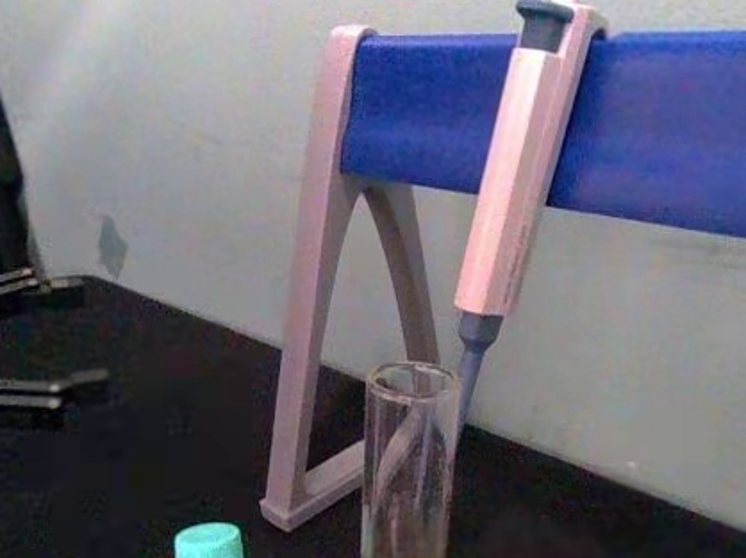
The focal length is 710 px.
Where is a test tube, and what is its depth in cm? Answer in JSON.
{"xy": [406, 505], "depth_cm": 12.3}
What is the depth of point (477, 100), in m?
0.306
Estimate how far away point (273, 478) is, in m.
0.427
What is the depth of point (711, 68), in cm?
24.3
